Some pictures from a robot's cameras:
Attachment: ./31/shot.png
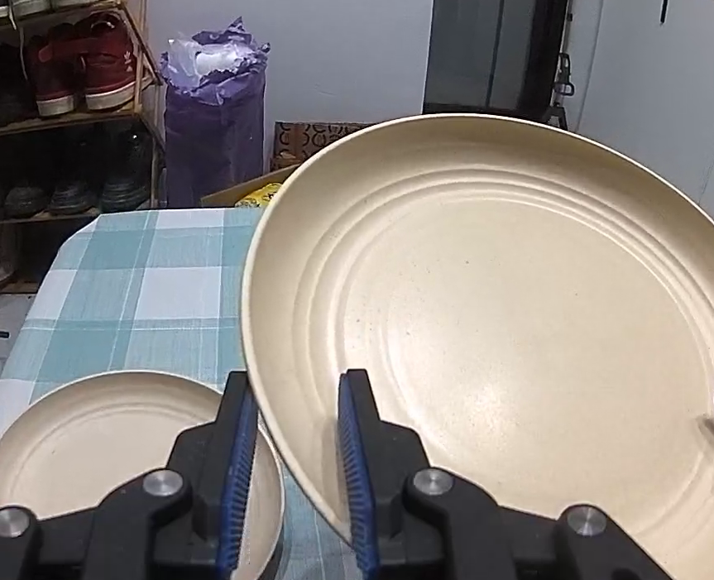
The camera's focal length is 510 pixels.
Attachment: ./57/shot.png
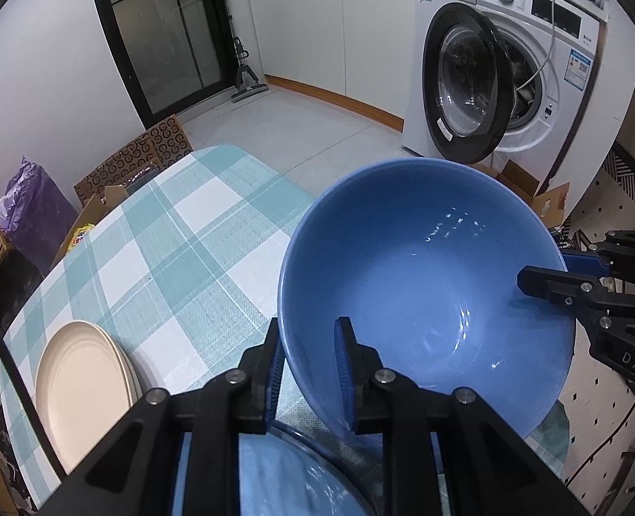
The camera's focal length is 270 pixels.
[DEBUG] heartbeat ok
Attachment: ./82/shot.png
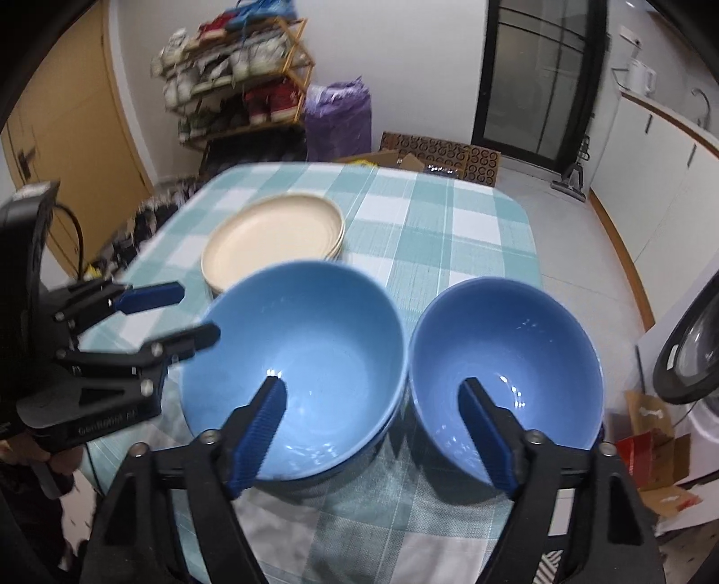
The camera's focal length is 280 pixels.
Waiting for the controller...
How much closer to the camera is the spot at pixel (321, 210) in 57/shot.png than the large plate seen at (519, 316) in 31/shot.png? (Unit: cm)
2.2 cm
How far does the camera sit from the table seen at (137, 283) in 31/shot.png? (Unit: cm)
44.8 cm
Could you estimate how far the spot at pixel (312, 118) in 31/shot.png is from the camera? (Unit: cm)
116.1 cm
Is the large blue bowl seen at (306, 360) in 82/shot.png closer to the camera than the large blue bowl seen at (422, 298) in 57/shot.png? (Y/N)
N
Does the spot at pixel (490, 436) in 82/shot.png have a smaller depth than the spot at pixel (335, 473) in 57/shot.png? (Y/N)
Y
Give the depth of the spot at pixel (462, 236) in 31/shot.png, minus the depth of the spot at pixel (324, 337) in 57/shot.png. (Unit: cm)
4.0 cm
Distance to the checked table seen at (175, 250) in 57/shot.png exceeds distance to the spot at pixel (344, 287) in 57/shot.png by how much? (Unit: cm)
12.1 cm
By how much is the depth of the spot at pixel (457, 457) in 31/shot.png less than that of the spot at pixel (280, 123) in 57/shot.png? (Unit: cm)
112.7 cm
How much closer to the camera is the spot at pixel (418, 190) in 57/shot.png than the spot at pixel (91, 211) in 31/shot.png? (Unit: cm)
77.0 cm
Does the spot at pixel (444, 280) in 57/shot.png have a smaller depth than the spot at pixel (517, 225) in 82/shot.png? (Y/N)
Y
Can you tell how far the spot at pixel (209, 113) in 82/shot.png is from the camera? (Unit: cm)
82.9 cm
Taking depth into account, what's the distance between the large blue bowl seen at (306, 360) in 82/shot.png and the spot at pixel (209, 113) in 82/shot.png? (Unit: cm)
127.7 cm
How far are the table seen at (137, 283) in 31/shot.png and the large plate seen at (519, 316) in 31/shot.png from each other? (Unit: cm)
38.6 cm
